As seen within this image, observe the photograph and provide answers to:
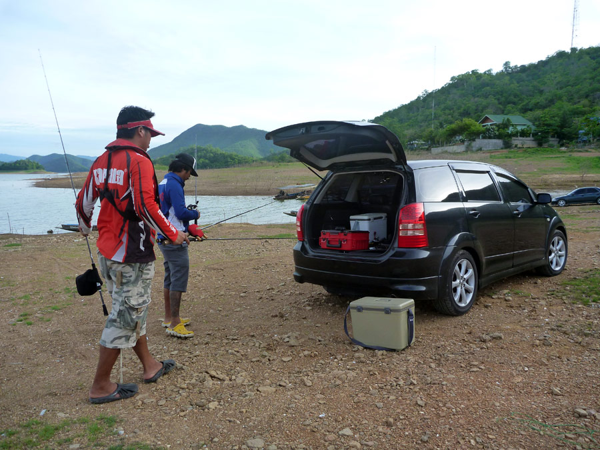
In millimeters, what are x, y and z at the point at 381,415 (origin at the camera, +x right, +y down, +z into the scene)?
(495, 1153, 2699)

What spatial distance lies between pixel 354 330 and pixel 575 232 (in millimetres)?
9262

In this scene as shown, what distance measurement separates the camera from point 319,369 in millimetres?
3439

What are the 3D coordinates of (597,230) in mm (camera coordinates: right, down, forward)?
(7337, 132, 10992)

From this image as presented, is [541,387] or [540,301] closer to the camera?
[541,387]

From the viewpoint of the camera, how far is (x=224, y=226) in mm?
15641

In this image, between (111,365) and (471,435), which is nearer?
(471,435)

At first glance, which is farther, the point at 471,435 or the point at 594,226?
the point at 594,226

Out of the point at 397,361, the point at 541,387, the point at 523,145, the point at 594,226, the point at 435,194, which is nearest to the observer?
the point at 541,387

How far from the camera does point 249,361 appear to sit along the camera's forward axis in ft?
12.2

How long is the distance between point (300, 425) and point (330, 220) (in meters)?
2.85

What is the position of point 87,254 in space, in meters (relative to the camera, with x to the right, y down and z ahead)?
(-4.88, 0.67, 10.22)

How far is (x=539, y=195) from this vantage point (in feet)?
19.0

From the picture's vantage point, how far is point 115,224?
3.09 m

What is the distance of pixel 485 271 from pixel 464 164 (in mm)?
1211

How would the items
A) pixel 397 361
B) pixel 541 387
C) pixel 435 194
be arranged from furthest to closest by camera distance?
1. pixel 435 194
2. pixel 397 361
3. pixel 541 387

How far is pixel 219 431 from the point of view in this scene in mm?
2621

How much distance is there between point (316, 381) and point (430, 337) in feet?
4.15

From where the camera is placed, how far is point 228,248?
10117 mm

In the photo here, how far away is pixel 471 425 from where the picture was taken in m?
2.52

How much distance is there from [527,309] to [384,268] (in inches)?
66.8

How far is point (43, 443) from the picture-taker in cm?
253

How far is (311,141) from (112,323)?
256cm
